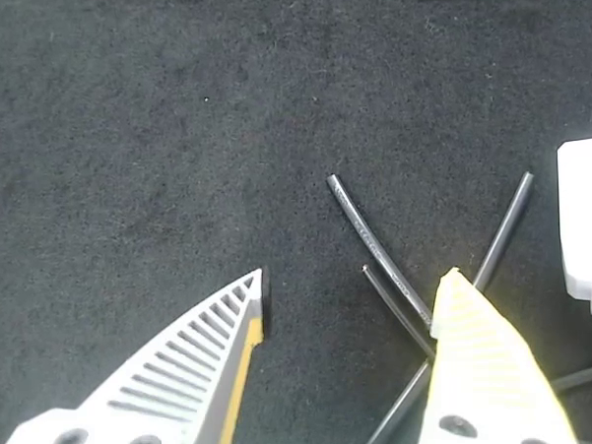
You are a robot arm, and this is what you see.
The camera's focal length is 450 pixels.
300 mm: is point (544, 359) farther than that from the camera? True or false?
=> False
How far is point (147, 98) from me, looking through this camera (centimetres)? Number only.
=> 18.6
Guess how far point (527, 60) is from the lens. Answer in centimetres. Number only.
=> 18.2
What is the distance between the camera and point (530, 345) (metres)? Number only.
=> 0.160
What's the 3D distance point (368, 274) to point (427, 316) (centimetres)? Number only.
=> 2.5
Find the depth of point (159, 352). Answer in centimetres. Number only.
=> 9.4
